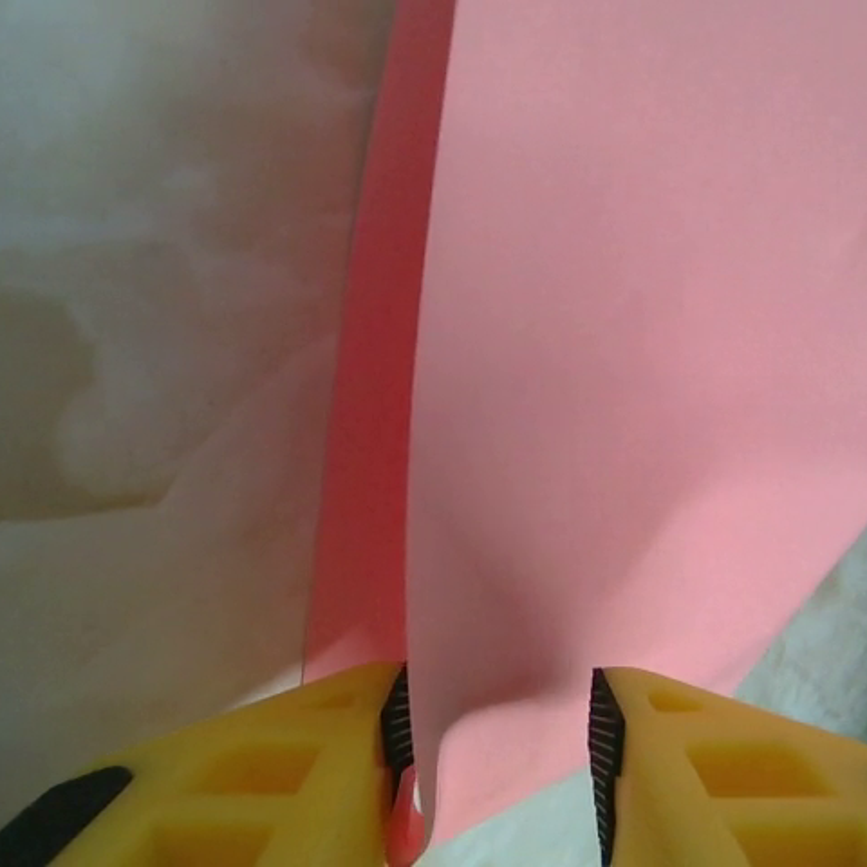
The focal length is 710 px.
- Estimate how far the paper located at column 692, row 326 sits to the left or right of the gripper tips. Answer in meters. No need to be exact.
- right 0.03 m
